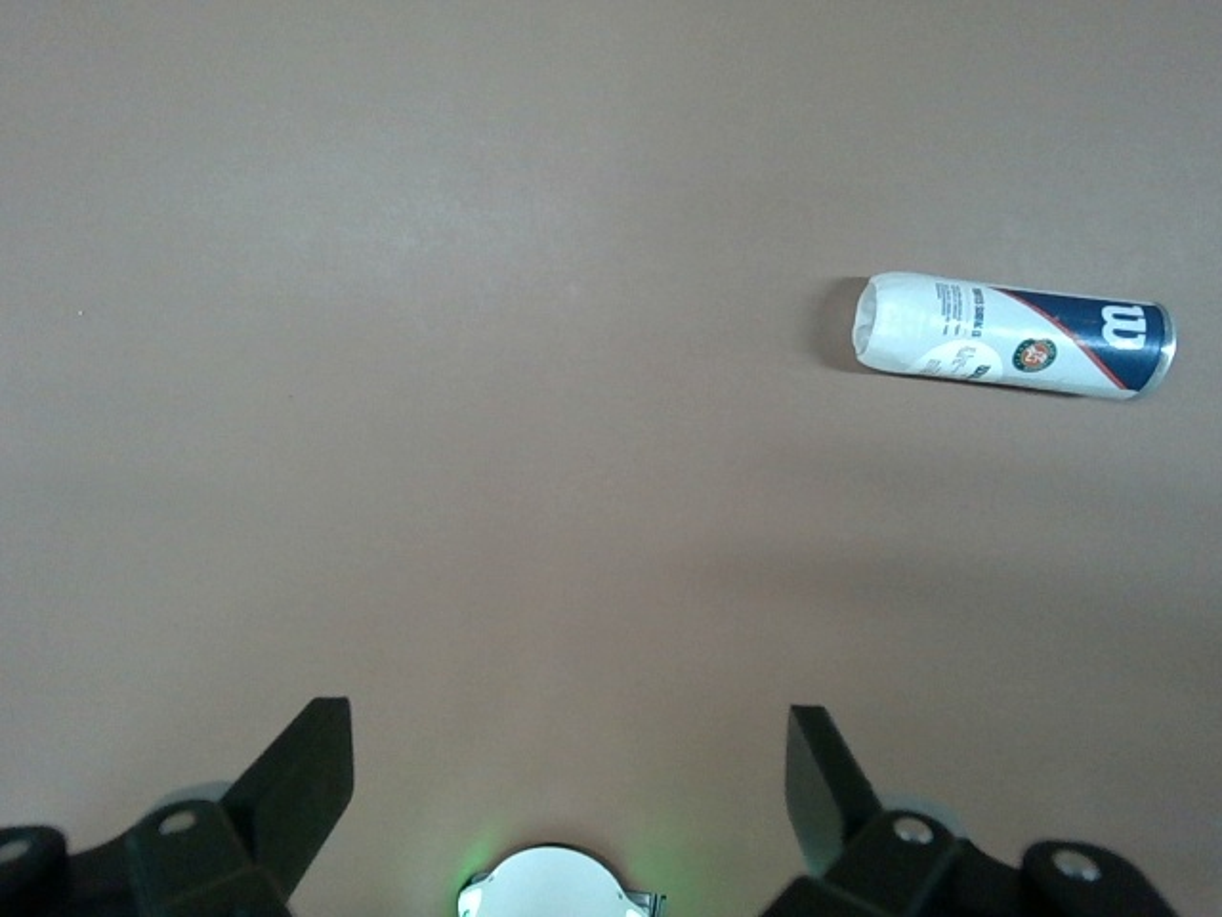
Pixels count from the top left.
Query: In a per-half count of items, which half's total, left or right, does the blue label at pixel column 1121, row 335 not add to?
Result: Left
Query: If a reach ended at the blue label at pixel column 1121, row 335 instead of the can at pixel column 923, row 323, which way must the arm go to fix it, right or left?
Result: Left
